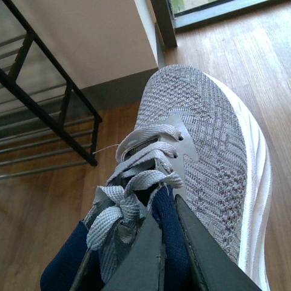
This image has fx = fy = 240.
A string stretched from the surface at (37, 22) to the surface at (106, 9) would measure 17 cm.
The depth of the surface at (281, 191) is 57 cm.
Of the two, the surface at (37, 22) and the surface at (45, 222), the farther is the surface at (45, 222).
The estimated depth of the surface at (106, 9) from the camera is 58 cm.
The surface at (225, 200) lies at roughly 12 cm from the camera.
